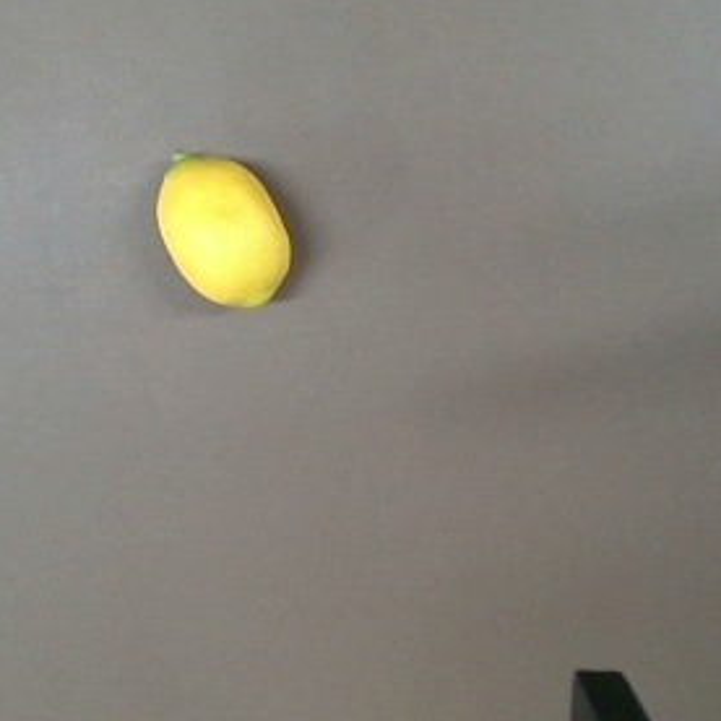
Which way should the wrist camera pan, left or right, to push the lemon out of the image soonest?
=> Right.
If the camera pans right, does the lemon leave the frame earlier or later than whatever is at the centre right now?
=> Earlier.
